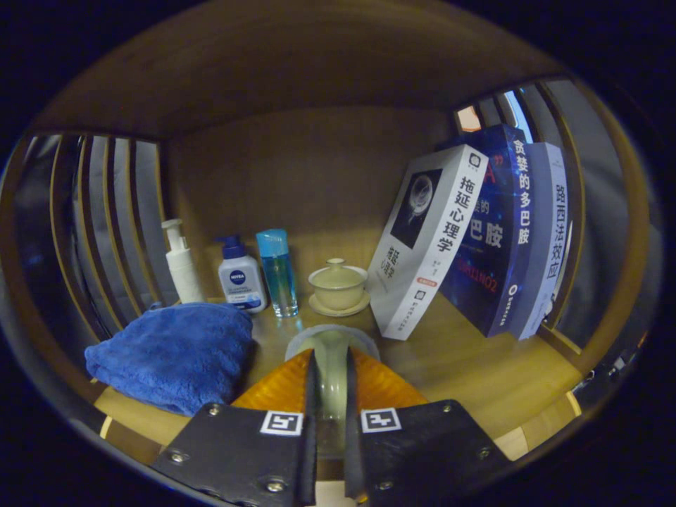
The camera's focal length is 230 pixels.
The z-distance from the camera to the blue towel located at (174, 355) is 0.145 m.
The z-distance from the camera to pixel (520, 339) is 0.190 m.
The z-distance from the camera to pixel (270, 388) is 0.089 m.
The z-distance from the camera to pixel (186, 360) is 0.143 m.
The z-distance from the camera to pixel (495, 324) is 0.209 m.
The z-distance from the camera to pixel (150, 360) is 0.129 m.
